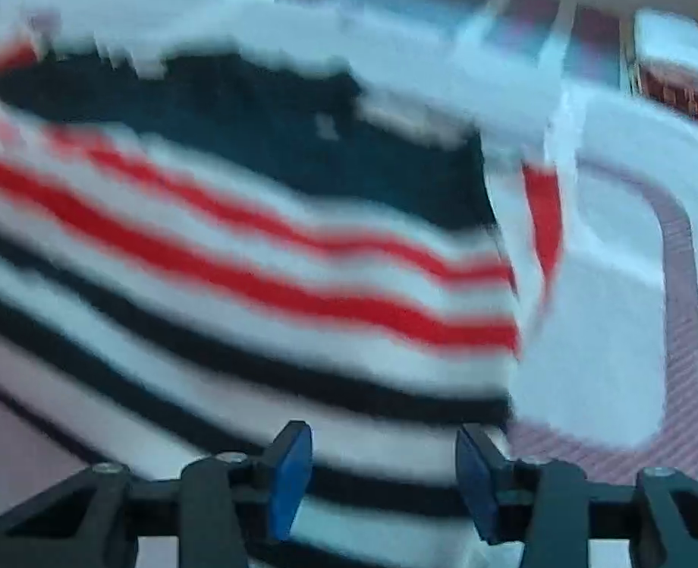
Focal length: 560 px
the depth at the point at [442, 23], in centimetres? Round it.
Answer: 132 cm.
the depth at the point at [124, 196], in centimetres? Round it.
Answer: 26 cm.
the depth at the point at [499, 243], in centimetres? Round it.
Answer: 27 cm.
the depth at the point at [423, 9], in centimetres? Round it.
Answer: 136 cm.
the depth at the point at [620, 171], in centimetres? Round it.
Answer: 38 cm.
